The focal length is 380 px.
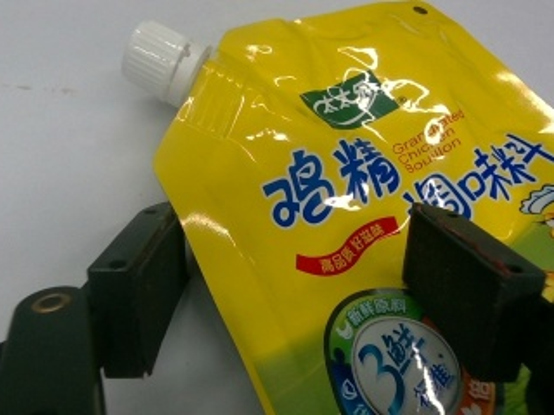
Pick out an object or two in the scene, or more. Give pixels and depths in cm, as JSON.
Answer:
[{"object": "white screw cap", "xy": [156, 59], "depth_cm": 10.9}, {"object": "pouch", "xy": [376, 199], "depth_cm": 11.9}]

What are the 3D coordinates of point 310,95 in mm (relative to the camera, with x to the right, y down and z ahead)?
(12, -39, 133)

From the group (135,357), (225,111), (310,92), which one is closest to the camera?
(135,357)

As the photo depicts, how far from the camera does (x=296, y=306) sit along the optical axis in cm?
9.3

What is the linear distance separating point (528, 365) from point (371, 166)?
0.226ft

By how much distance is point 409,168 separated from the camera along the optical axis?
12.8cm

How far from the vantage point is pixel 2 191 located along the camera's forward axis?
0.107m

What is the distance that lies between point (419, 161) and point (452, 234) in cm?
5.6

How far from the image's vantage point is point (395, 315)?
10.0 centimetres

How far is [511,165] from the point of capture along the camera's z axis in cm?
13.0

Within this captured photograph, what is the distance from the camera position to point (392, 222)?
11.9cm

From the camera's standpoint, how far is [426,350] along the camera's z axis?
94mm

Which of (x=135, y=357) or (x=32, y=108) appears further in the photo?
(x=32, y=108)

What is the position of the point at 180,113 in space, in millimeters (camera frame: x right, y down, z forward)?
(-28, -28, 110)

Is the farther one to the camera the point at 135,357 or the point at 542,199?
the point at 542,199

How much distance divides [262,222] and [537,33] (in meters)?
0.174

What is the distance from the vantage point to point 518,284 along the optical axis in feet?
0.214

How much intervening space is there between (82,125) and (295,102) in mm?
71
